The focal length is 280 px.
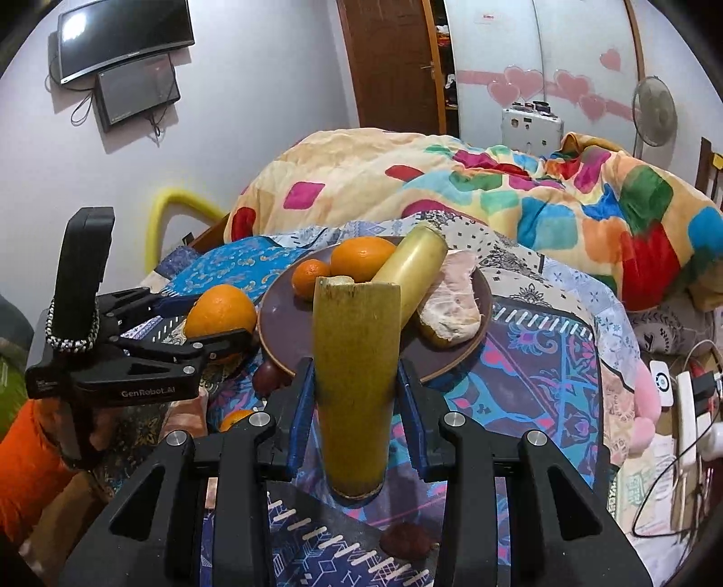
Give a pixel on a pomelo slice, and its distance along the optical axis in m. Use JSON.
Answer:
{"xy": [451, 298], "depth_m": 0.197}

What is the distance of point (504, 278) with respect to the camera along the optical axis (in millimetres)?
231

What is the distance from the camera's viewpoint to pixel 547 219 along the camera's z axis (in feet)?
1.293

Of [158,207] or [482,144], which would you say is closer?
[158,207]

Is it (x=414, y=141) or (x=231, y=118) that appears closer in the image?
(x=414, y=141)

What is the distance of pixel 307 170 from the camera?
25.41 inches

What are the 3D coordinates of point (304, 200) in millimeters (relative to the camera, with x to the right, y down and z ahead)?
(-105, -214, 572)

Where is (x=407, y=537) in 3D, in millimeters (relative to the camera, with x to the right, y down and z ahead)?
(28, 123, 104)

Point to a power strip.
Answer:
[691, 406]

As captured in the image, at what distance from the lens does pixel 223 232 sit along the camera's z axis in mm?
746

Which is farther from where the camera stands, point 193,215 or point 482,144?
point 482,144

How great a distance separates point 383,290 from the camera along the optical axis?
9.3cm

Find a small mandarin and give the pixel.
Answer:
[234, 417]

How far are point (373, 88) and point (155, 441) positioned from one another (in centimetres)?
284.4

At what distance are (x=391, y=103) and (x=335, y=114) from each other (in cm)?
52.2

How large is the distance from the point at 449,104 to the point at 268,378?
206.6 cm

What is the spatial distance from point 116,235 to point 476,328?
1.324m

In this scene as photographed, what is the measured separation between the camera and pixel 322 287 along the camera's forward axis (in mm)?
96

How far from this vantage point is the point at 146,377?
0.116m

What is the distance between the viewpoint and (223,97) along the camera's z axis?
1131mm
